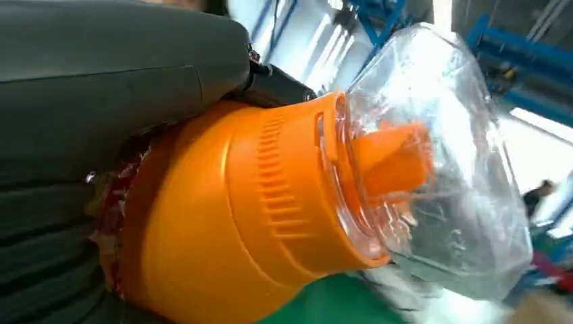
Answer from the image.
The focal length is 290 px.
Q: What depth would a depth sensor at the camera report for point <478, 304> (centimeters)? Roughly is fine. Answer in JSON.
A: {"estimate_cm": 86}
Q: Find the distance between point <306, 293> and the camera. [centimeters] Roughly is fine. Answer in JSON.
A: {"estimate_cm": 51}
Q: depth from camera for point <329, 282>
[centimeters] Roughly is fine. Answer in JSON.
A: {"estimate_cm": 58}
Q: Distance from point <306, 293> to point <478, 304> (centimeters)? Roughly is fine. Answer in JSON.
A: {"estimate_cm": 67}
